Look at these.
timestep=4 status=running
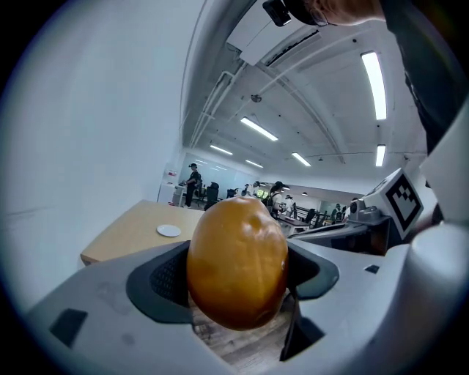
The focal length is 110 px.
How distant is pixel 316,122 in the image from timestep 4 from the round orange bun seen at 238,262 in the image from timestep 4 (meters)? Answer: 3.48
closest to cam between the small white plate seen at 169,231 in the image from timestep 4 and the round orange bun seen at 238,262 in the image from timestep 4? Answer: round orange bun
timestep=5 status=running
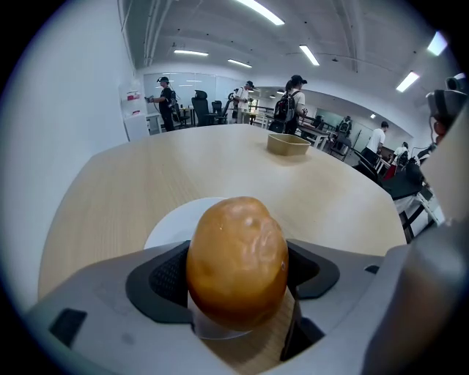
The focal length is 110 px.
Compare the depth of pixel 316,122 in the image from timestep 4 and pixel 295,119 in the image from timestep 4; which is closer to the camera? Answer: pixel 316,122 in the image from timestep 4
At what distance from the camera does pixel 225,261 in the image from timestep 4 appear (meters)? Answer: 0.06
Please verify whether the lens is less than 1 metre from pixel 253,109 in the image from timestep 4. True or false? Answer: false
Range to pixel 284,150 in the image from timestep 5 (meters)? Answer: 0.33
